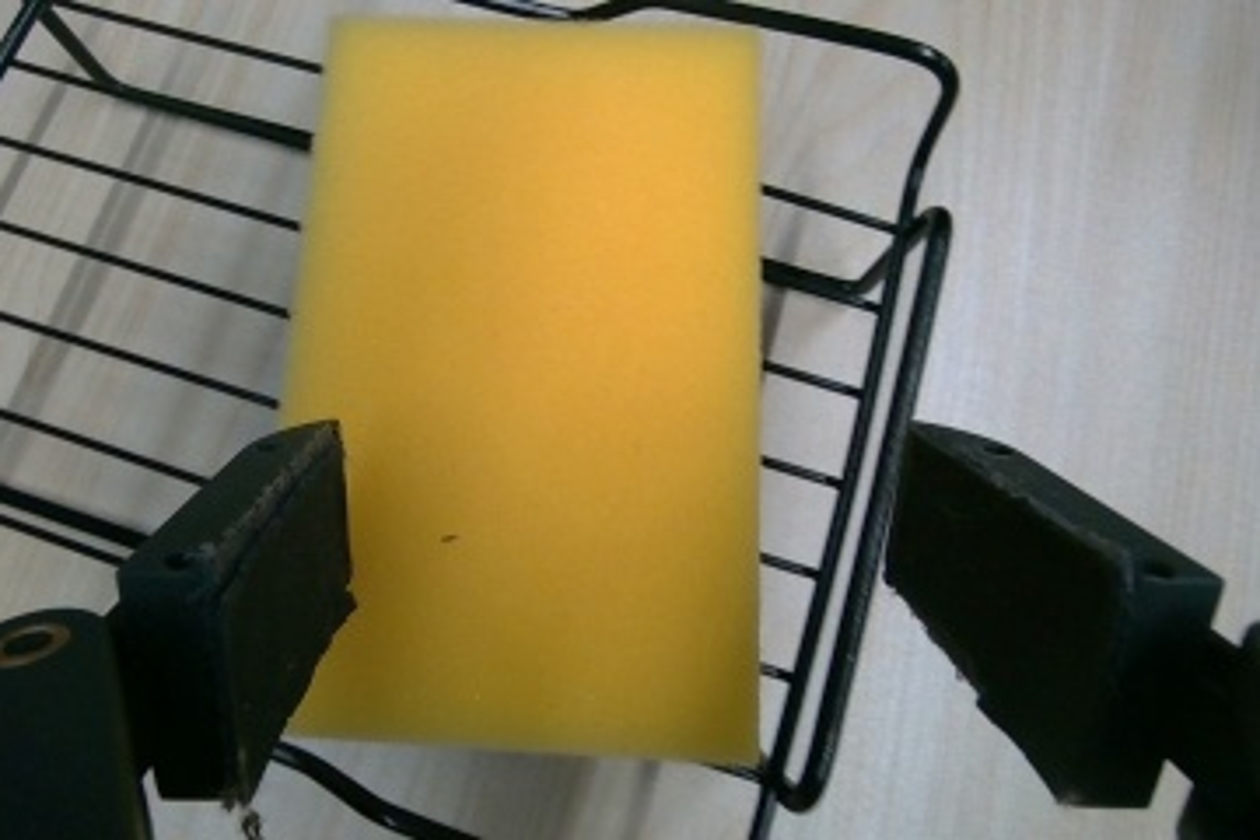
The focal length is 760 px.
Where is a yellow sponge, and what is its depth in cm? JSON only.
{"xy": [530, 369], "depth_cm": 11.5}
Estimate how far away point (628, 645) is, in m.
0.11
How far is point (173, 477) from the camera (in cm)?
17.4
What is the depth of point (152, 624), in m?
0.06
